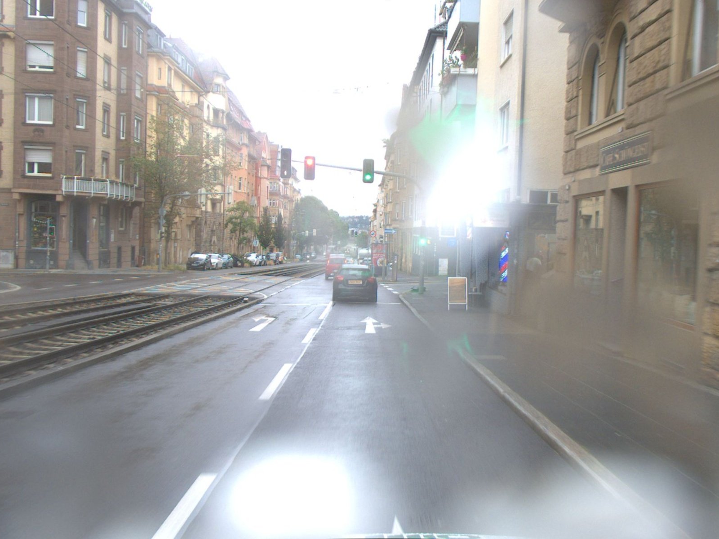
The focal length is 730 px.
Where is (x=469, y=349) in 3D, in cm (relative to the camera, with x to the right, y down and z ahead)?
(198, 136, 1292)

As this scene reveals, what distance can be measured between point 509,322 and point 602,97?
722 cm

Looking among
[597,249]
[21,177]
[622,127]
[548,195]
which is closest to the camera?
[622,127]

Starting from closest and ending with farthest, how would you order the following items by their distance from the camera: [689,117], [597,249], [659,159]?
1. [689,117]
2. [659,159]
3. [597,249]

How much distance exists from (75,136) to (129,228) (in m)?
10.5

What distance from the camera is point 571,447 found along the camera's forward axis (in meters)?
5.90

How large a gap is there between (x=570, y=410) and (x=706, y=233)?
135 inches

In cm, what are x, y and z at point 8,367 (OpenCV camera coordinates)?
(-541, 144, 1139)

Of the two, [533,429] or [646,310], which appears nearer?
[533,429]

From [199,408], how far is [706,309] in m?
6.39

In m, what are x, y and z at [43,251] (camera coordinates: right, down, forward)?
(-21.22, -1.15, 49.50)

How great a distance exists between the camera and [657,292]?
11300mm

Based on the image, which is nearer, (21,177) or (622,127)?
(622,127)

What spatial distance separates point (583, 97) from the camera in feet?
49.7

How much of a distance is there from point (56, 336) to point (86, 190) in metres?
36.3

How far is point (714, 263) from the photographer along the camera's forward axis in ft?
29.3

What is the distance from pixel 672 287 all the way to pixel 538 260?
39.3 ft

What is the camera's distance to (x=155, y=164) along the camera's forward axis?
179 ft

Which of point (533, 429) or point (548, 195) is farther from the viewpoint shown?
point (548, 195)

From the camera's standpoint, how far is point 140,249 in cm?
6400

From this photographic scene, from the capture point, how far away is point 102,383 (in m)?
9.46

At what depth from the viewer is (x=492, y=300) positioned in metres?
24.9

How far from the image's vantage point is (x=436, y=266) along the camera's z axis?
49068mm
